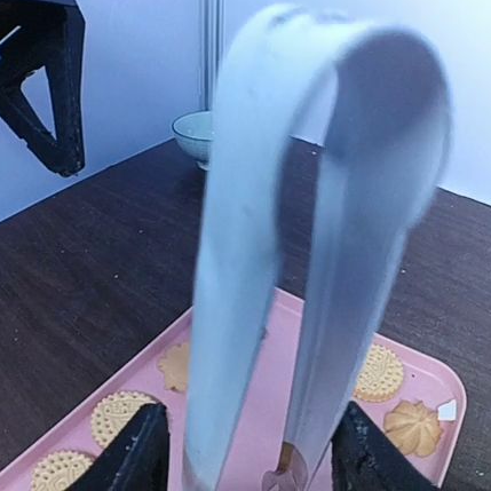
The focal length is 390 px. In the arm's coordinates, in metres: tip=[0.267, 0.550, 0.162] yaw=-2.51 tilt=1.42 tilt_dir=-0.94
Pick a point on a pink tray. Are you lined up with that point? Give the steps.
Pink tray: pixel (433, 382)
Spot straight below the gripper: below the picture
Offset right in the picture ~ 0.141 m
Offset up in the picture ~ 0.095 m
Picture right, in the arm's axes = (cos(yaw), sin(yaw)) = (cos(-2.51), sin(-2.51)) = (-0.807, -0.590)
Picture up, in the arm's axes = (-sin(yaw), cos(yaw)) = (0.590, -0.807)
Move = offset right * picture right + offset up * picture up = 0.141 * (-0.807, -0.590) + 0.095 * (0.590, -0.807) = (-0.058, -0.160) m
Goal = tip + move = (0.267, 0.550) + (-0.058, -0.160) = (0.209, 0.390) m
Length of the move = sqrt((-0.058)**2 + (-0.160)**2) = 0.170 m
Lined up (within 0.02 m)? 0.170 >= 0.02, so no
